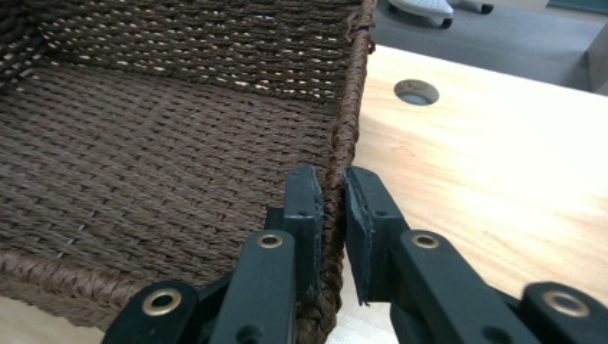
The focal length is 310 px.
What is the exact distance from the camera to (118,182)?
0.247 meters

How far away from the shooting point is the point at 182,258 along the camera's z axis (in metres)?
0.206

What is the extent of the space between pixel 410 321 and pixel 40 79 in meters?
0.419

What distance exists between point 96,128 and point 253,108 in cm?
14.5

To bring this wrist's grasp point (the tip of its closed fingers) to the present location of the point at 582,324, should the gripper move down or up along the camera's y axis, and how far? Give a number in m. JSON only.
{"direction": "down", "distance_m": 0.018}

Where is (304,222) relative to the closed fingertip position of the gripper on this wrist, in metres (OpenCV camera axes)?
(-0.008, 0.006, -0.034)

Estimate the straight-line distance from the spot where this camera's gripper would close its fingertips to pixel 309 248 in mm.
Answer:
36

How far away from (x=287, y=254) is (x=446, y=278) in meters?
0.031

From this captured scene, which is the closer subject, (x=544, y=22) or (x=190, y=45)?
(x=190, y=45)

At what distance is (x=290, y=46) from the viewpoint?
0.273 meters

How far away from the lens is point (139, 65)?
331mm

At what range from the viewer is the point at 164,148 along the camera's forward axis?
27.1 centimetres

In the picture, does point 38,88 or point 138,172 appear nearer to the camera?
point 138,172

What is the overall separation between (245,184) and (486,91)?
0.958 feet

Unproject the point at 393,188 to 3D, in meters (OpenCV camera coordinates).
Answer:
(0.075, 0.014, 0.260)

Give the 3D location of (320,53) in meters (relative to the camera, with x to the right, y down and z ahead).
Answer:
(0.015, -0.102, 0.268)

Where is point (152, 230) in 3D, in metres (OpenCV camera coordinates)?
(-0.107, 0.042, 0.221)

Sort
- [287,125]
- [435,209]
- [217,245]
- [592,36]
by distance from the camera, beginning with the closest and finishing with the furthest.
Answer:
[217,245], [435,209], [287,125], [592,36]

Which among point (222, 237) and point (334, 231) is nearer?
point (334, 231)

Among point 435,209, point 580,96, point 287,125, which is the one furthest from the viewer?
point 580,96

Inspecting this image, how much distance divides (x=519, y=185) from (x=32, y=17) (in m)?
0.494

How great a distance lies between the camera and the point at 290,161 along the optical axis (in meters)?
0.260

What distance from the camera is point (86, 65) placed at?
1.136ft

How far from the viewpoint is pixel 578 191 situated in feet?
0.845

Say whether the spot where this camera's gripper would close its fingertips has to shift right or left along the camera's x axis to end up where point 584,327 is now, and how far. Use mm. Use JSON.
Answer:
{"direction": "right", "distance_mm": 36}

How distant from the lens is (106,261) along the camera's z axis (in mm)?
206

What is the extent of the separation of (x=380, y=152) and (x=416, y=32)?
1685 mm
